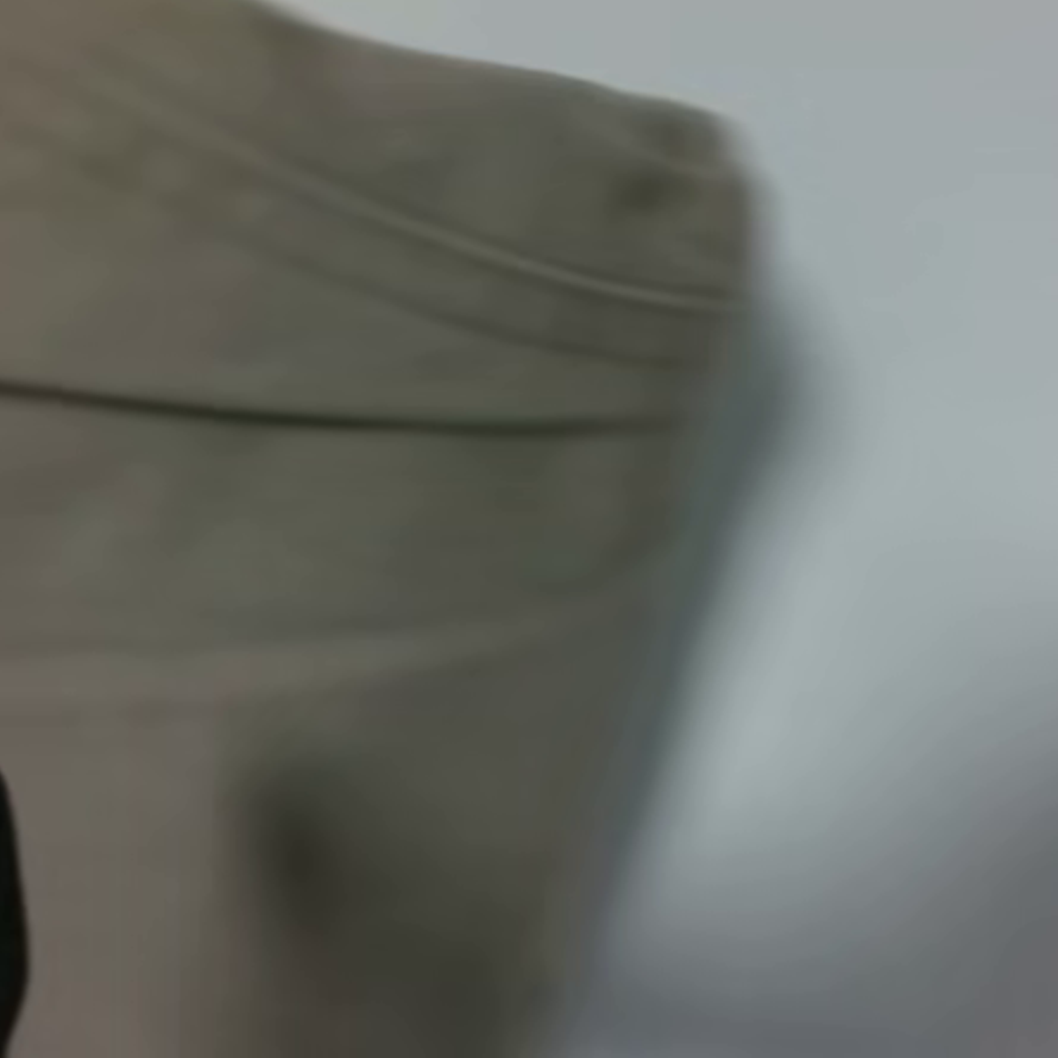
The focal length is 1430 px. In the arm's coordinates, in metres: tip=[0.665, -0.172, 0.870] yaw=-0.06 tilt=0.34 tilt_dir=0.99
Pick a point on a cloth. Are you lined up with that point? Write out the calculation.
Cloth: at (184, 462)
Where the gripper would land: (407, 604)
Gap right in the picture ≈ -0.037 m
Gap up in the picture ≈ 0.026 m
Picture right, in the arm's axes = (cos(yaw), sin(yaw)) = (cos(-0.06), sin(-0.06)) = (0.998, -0.060)
Picture up, in the arm's axes = (-sin(yaw), cos(yaw)) = (0.060, 0.998)
Move = gap right * picture right + gap up * picture up = -0.037 * (0.998, -0.060) + 0.026 * (0.060, 0.998) = (-0.035, 0.028) m
Target = tip + move = (0.665, -0.172) + (-0.035, 0.028) = (0.630, -0.144) m
Length of the move = sqrt((-0.035)^2 + 0.028^2) = 0.045 m
Lined up (within 0.02 m)? 0.045 >= 0.02, so no
